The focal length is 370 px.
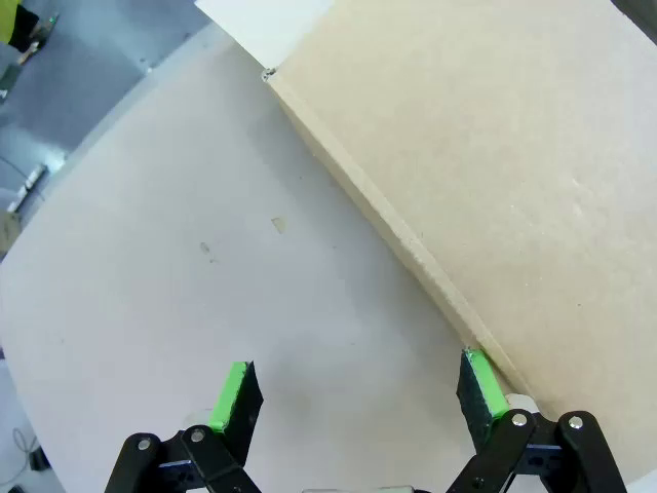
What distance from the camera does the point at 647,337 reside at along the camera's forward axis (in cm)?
9.7

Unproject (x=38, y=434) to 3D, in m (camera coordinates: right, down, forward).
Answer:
(-0.335, 0.190, 0.289)

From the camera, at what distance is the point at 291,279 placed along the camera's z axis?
25.2 centimetres

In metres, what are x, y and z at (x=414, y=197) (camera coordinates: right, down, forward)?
(0.029, -0.025, 0.133)

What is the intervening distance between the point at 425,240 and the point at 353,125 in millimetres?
54

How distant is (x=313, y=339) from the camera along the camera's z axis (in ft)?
0.81

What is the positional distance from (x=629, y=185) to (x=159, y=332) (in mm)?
304

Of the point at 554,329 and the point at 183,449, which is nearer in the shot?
the point at 183,449

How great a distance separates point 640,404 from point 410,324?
6.03 inches

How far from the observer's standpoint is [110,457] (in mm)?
267

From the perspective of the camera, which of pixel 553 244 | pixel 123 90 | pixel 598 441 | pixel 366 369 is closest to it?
pixel 598 441

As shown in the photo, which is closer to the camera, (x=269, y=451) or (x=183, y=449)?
(x=183, y=449)

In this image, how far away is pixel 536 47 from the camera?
0.341 ft

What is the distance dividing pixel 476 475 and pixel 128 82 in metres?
1.85

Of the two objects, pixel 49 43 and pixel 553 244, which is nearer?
pixel 553 244

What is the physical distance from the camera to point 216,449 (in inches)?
3.52

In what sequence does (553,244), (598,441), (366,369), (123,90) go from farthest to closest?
(123,90) > (366,369) > (553,244) > (598,441)

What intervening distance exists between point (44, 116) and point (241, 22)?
2085 millimetres

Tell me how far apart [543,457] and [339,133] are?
0.447 feet

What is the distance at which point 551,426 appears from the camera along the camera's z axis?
0.09m

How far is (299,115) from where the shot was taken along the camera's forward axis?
0.15 m

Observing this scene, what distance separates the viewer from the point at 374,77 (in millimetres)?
134

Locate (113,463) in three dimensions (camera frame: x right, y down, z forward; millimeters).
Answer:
(-207, 184, 267)
